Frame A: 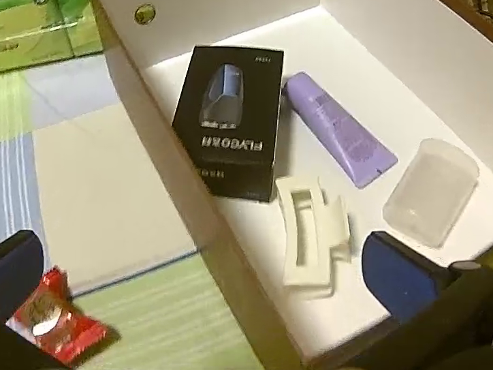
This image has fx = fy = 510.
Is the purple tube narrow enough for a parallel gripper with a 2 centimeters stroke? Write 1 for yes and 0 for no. 0
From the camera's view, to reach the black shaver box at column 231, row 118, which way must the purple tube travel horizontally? Left.
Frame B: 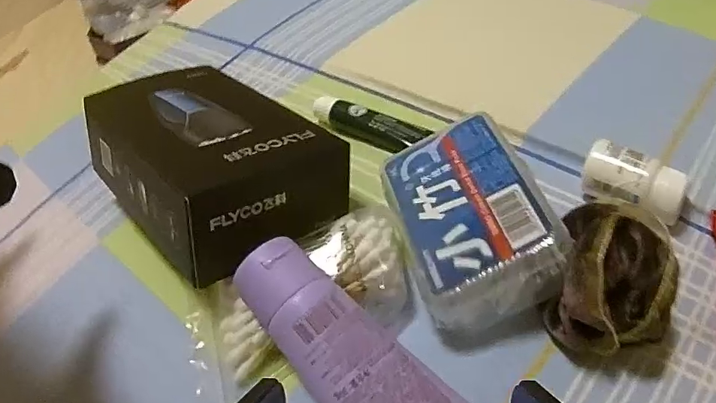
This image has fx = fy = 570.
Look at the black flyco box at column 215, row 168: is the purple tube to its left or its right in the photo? Right.
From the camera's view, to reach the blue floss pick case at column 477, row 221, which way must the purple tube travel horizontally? Right.
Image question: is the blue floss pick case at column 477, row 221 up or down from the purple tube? Up.
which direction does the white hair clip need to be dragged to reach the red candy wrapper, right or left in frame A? Left.
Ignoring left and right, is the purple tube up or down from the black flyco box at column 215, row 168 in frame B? Down.
